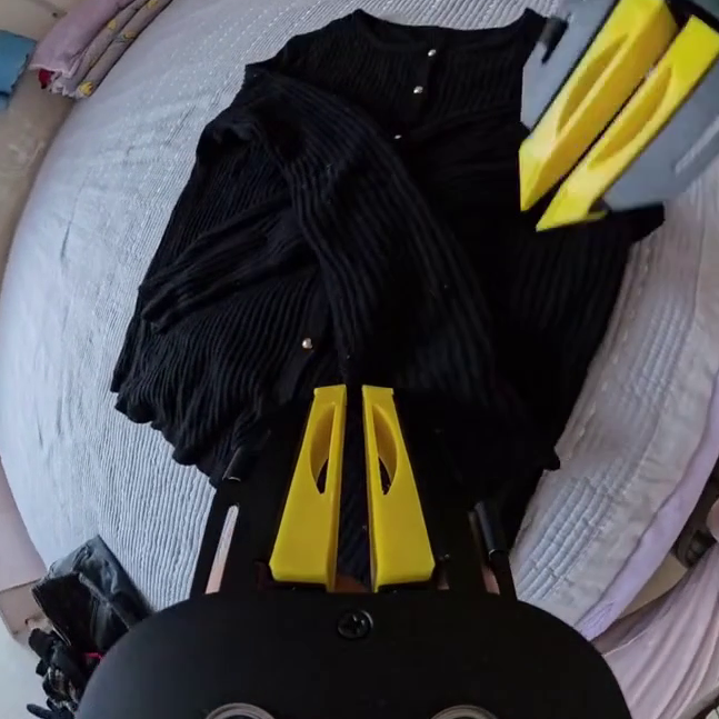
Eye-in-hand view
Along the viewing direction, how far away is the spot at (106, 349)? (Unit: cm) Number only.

34.4

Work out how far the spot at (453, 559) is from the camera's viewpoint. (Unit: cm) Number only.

6.0

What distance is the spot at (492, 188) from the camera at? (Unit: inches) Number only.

6.5

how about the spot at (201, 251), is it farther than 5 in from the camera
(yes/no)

yes

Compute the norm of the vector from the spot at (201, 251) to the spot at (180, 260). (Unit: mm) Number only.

26

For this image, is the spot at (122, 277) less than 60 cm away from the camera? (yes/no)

yes

